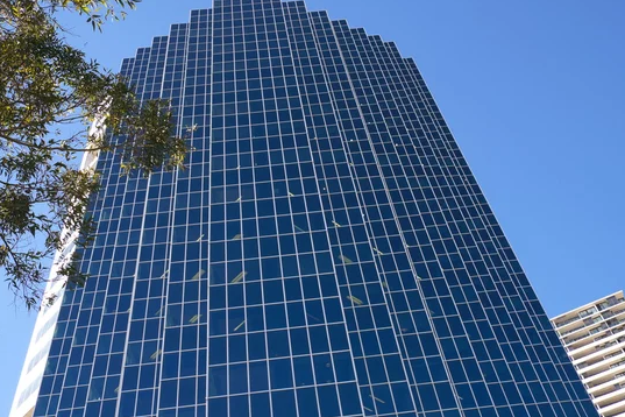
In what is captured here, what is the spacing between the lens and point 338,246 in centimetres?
4739

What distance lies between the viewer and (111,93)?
2007 cm

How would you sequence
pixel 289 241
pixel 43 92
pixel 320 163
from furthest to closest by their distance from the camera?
pixel 320 163 → pixel 289 241 → pixel 43 92

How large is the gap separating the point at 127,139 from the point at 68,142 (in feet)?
6.85

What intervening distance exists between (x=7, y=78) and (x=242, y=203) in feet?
106

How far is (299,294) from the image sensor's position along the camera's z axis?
1663 inches

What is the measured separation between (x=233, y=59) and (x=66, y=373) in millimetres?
37167

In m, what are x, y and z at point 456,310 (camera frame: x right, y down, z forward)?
(12.18, 8.59, 54.26)

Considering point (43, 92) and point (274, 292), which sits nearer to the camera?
point (43, 92)

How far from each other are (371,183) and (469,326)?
1641 cm

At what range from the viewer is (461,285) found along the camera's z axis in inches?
2267

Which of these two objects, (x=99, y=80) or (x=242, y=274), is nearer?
(x=99, y=80)

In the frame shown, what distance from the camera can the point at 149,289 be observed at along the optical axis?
47.9 metres

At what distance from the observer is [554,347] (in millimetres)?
54954

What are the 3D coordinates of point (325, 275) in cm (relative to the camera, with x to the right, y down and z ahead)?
(86, 453, 4338)

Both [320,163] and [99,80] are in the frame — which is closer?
[99,80]

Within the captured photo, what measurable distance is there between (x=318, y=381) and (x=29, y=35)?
83.5ft

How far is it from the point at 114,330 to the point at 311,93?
100ft

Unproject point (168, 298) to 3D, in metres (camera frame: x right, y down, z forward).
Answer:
(-9.99, 6.24, 44.09)

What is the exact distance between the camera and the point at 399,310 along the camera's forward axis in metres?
48.7

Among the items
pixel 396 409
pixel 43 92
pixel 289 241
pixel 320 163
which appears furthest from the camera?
pixel 320 163

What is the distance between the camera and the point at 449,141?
79832 mm

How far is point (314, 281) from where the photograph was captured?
4303 cm
